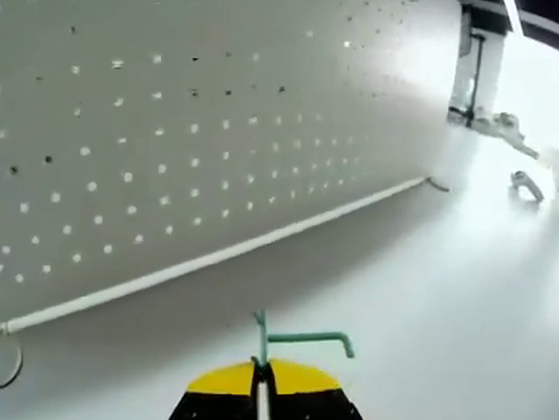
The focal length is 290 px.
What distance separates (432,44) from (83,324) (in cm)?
54.4

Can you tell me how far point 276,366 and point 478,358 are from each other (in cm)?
20.4

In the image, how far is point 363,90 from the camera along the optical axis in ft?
0.937

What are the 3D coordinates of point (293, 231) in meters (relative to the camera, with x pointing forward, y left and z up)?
(0.312, -0.015, -0.023)

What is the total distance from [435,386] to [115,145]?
27.9cm

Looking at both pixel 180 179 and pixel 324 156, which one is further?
pixel 324 156

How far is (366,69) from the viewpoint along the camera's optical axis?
0.274 metres

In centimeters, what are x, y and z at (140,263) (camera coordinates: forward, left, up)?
(21.0, 11.2, -4.2)

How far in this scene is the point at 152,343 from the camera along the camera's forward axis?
0.572 feet

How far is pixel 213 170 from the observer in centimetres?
21.7

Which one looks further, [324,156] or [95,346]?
[324,156]

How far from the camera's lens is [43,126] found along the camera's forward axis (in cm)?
12.2

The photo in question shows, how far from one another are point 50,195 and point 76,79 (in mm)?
76

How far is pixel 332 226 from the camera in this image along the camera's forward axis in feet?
1.098

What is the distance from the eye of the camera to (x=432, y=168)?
0.531m

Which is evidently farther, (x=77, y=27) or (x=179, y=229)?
(x=179, y=229)

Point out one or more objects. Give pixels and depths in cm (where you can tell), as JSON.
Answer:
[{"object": "green hook", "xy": [297, 338]}, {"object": "pegboard", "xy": [159, 99], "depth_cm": 16.5}, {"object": "white table", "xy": [456, 302], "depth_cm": 23.7}]

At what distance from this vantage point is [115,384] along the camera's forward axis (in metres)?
0.140
